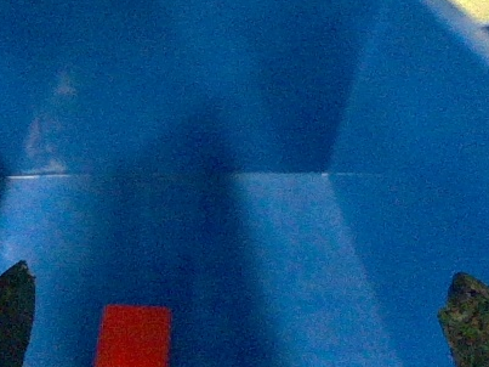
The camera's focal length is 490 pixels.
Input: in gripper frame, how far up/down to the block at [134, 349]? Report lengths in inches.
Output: You'd move 5.2 in down.
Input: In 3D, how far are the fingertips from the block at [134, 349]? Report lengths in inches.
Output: Close to 6.6 in.
